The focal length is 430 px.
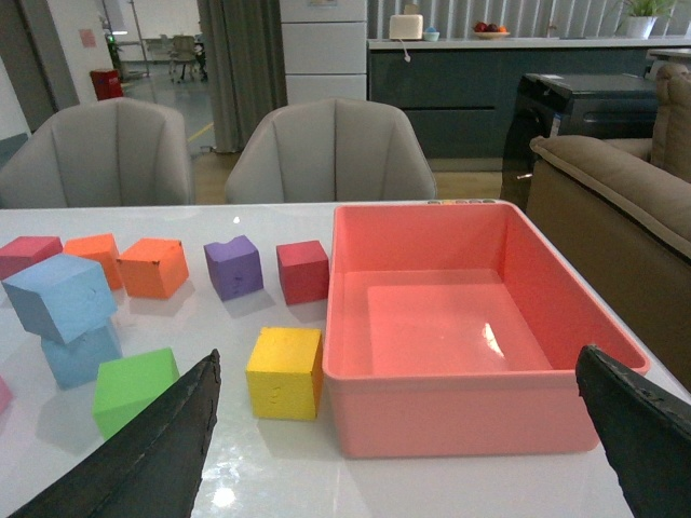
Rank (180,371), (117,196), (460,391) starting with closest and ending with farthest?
1. (460,391)
2. (180,371)
3. (117,196)

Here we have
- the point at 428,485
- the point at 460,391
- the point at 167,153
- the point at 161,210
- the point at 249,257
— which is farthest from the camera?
the point at 167,153

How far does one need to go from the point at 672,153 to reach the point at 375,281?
4.584 feet

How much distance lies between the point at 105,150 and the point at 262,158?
1.345 ft

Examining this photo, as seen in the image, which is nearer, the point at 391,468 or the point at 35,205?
the point at 391,468

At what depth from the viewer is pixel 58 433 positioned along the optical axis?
0.400m

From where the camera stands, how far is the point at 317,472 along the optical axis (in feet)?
1.187

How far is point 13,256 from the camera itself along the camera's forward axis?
1.879ft

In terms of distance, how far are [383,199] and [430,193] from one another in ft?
0.416

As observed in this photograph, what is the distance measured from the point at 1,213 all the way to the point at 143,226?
0.328 metres

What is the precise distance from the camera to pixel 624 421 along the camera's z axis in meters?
0.083

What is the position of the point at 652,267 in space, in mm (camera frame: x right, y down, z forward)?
(768, 7, 1067)

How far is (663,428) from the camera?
0.244ft

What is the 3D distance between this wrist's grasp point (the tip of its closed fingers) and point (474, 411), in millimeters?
267

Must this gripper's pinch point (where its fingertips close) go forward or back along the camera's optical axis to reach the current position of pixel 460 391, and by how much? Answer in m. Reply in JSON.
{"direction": "forward", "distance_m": 0.219}

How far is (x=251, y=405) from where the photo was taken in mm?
424

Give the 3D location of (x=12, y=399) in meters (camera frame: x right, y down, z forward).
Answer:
(-0.341, 0.139, 0.435)

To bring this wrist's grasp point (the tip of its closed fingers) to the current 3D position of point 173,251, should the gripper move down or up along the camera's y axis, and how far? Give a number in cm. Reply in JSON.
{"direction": "up", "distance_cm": 3.9}

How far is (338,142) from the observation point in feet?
3.381

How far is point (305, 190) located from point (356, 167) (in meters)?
0.136

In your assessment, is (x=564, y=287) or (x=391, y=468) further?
(x=564, y=287)

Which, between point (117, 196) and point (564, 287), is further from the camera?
point (117, 196)

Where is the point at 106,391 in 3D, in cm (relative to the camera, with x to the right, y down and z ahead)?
(-20.0, 10.6, 35.6)

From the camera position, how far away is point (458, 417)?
337 millimetres

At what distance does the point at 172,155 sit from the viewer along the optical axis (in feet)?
3.242

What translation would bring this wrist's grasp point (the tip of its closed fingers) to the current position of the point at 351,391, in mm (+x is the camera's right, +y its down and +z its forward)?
(-4, 71, 217)

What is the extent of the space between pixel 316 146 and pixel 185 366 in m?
0.688
